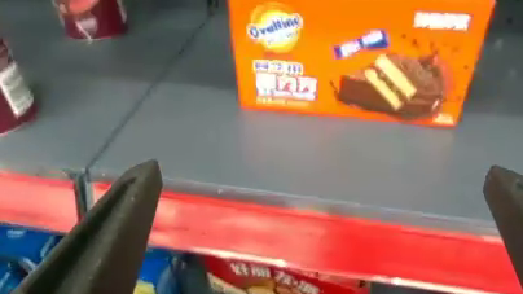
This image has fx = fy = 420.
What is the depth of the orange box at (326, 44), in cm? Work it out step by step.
Real size ≈ 17.7 cm
Endpoints: (233, 40), (479, 52)
Size in pixels = √((479 − 233)² + (52 − 40)²) = 246 px
Distance = focal length × real size ÷ size in pixels = 420 × 17.7 ÷ 246 = 30.2 cm
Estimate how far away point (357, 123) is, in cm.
34.5
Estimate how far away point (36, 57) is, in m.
0.416
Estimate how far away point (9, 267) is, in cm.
59.6
